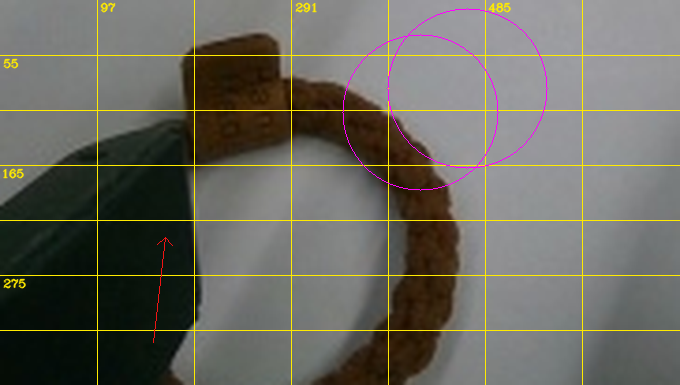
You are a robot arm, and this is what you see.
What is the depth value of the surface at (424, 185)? 121 millimetres.
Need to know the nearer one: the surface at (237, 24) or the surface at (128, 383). I'd say the surface at (128, 383).
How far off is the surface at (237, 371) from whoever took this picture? Approximately 122 millimetres.
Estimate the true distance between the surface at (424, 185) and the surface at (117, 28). I'd say 56 millimetres.
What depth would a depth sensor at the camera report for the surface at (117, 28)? Somewhere near 137 millimetres.
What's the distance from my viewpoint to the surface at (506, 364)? 122 millimetres.
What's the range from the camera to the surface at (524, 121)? Approximately 133 millimetres.
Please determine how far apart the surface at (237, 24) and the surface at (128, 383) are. About 70 millimetres.
